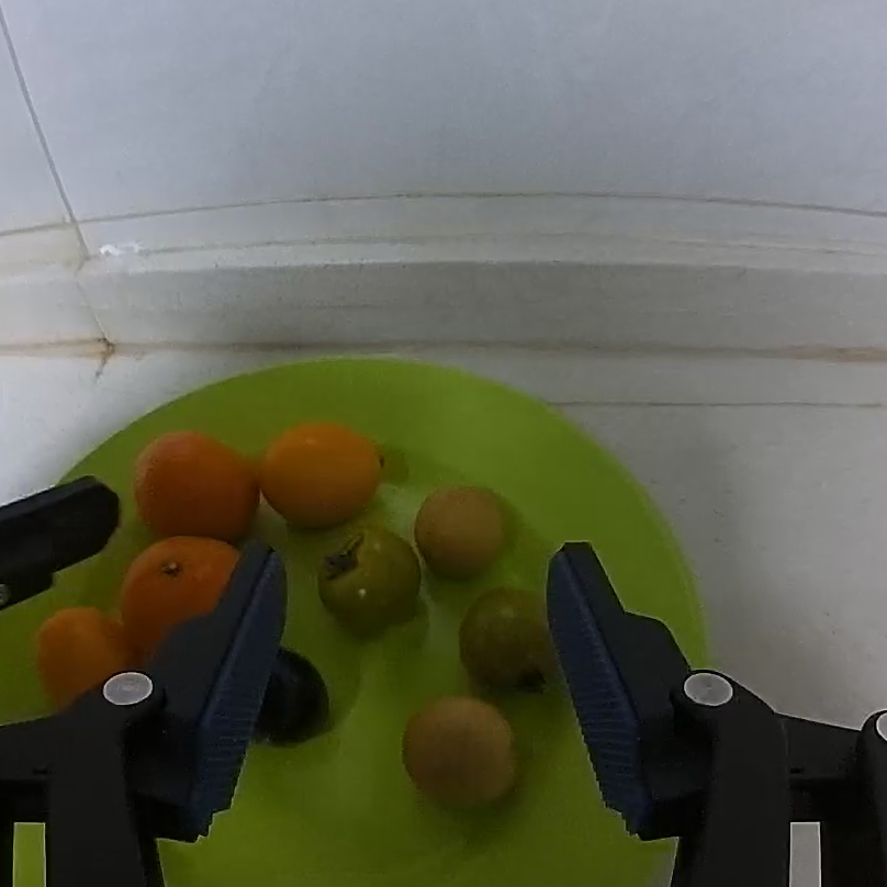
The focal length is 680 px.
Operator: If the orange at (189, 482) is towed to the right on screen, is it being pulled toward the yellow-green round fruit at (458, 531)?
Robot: Yes.
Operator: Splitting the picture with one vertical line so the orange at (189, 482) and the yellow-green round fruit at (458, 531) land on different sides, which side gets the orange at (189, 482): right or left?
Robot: Left.
